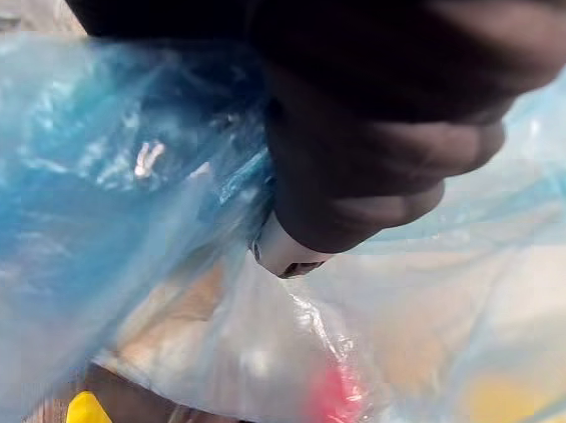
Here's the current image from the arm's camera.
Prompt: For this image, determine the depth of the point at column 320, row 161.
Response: 0.100 meters.

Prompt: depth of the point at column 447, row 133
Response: 0.080 meters.

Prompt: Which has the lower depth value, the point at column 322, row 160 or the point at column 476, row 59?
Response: The point at column 476, row 59.

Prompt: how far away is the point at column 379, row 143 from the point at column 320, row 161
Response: 0.022 meters.

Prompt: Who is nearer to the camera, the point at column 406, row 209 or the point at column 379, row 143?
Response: The point at column 379, row 143.

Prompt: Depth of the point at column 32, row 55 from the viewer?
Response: 0.083 meters.

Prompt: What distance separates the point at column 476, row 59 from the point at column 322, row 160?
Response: 0.048 meters.

